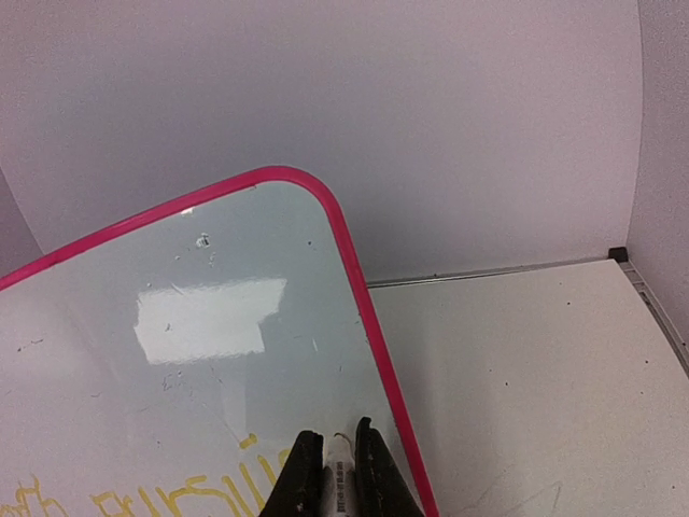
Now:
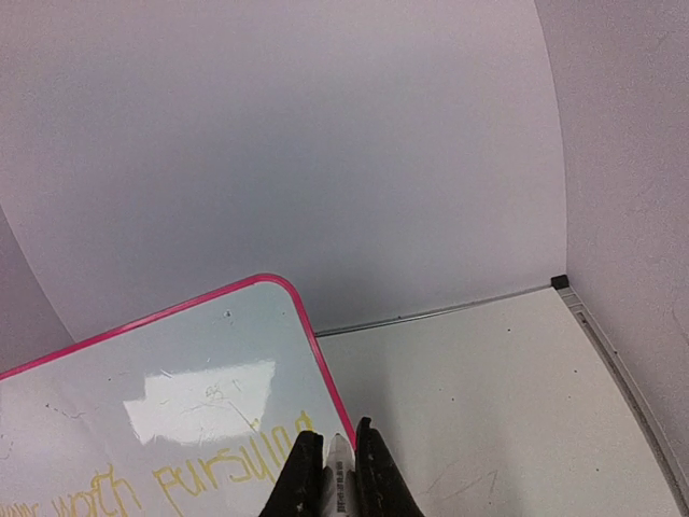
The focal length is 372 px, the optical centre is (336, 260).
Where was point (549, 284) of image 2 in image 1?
[607, 256]
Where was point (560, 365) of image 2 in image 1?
[629, 353]
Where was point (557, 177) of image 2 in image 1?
[634, 129]
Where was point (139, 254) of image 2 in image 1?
[130, 184]
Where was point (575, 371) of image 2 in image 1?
[646, 362]
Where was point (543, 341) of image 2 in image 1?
[608, 322]
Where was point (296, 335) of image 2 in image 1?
[335, 293]
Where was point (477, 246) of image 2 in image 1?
[536, 198]
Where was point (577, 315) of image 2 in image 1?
[641, 294]
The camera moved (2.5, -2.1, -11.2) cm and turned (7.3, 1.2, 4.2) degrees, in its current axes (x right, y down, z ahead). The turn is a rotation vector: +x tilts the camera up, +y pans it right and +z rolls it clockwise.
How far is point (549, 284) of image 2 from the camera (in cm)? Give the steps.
In image 1: (607, 256)
Lens distortion: too large to triangulate
Depth by eye ≈ 57.9 cm
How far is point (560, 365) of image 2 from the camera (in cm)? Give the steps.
In image 1: (629, 353)
Lens distortion: too large to triangulate
Depth by eye ≈ 40.7 cm
